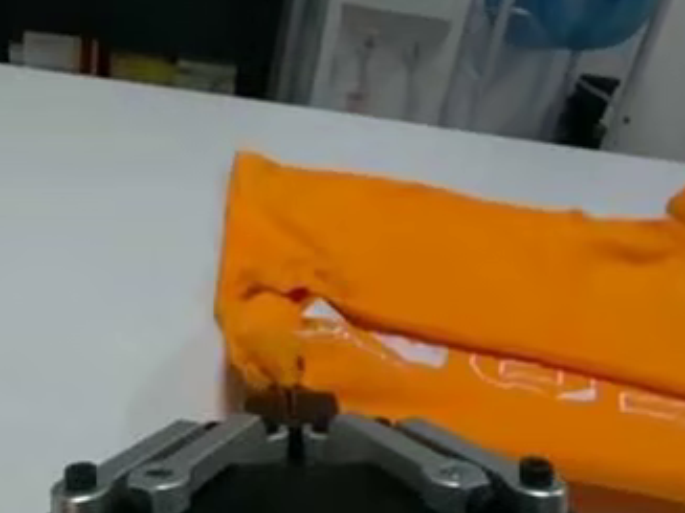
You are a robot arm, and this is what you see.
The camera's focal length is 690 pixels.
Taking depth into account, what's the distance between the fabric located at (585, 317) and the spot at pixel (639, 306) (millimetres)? 44 millimetres
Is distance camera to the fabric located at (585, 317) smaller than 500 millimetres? yep
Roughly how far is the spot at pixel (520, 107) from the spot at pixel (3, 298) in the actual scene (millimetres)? 1866 millimetres
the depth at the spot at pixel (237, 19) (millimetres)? 1725 millimetres
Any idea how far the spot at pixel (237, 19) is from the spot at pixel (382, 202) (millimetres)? 1432 millimetres
